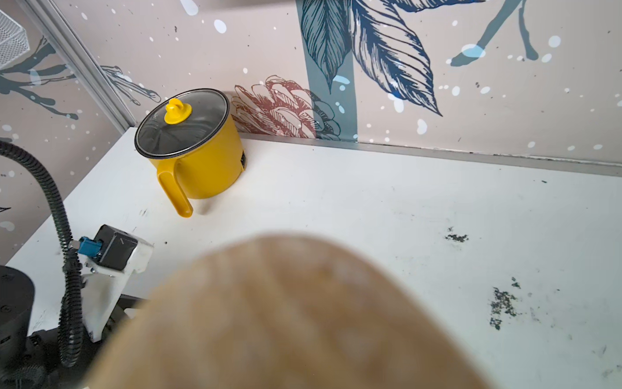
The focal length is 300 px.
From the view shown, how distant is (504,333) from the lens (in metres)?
0.354

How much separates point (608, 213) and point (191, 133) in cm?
59.4

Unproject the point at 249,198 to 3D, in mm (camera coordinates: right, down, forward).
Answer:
(-114, 7, 532)

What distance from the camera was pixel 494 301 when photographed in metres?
0.376

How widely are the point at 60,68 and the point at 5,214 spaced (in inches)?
12.65

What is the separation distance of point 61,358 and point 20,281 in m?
0.076

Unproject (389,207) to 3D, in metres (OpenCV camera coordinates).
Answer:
(0.121, 0.018, 0.476)

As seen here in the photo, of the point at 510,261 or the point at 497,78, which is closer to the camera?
the point at 510,261

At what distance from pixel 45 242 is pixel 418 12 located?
76.3cm

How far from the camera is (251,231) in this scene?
48.9 centimetres

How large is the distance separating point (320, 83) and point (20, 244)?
727mm

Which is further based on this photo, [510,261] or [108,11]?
[108,11]

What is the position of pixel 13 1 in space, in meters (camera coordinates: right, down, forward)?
(-0.584, -0.352, 0.530)

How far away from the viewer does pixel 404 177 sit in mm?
505

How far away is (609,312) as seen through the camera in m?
0.354

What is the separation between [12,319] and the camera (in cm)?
17.9

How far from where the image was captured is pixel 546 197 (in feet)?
1.460

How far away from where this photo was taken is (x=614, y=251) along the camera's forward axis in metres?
0.390

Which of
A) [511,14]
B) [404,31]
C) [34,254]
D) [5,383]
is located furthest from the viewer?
[34,254]

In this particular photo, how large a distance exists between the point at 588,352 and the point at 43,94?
0.992m

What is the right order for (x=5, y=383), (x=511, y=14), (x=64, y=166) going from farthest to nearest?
(x=64, y=166) > (x=511, y=14) > (x=5, y=383)

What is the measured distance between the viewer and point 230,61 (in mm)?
561

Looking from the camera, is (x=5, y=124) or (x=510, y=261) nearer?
(x=510, y=261)
